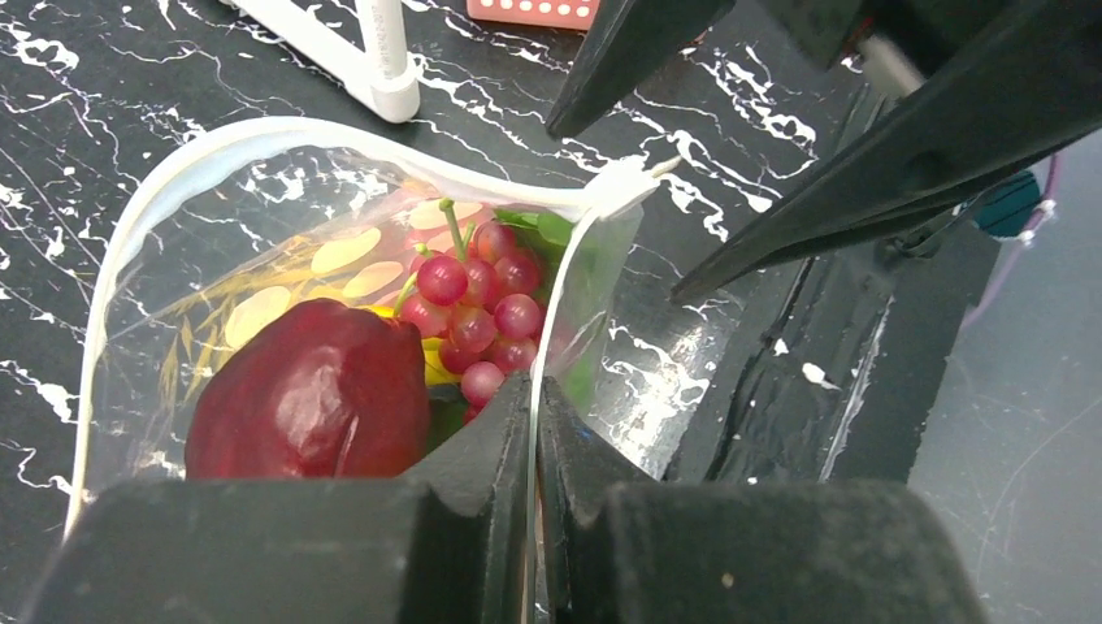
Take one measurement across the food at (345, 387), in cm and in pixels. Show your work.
Real size ≈ 7.1 cm
Edges: (204, 389), (426, 387)
Size in the image = √((426 - 204)² + (389 - 387)²) = 222 px
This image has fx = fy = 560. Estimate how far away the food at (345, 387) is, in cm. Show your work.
Depth = focal length × real size / size in the image = 560 × 7.1 / 222 = 17.9 cm
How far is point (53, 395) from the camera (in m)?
0.335
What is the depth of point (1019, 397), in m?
0.405
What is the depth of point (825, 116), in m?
0.458
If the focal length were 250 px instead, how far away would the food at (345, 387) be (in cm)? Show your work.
Depth = focal length × real size / size in the image = 250 × 7.1 / 222 = 8.0 cm
